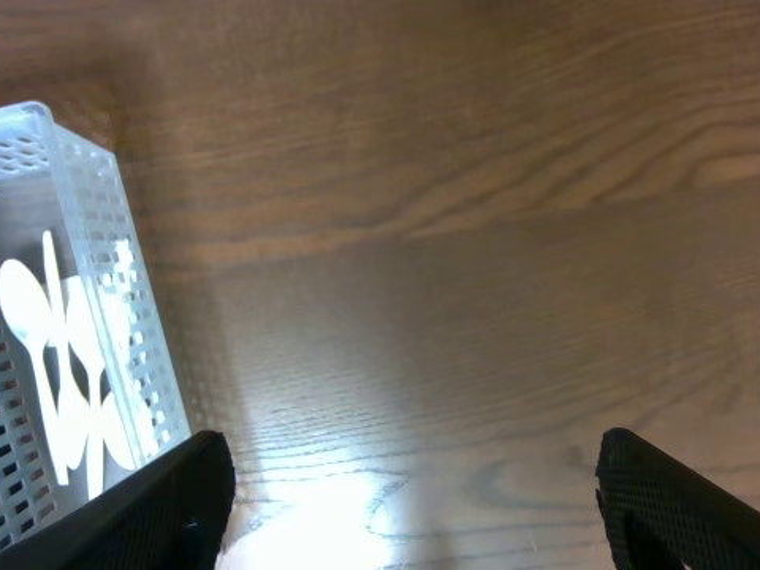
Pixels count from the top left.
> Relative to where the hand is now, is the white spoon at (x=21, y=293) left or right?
left
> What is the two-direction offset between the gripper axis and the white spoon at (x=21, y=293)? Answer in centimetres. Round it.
left 27, then down 8
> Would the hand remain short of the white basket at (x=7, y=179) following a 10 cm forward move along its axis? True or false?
true
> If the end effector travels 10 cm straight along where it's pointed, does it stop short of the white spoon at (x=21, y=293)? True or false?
true
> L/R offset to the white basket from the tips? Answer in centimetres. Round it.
left 28
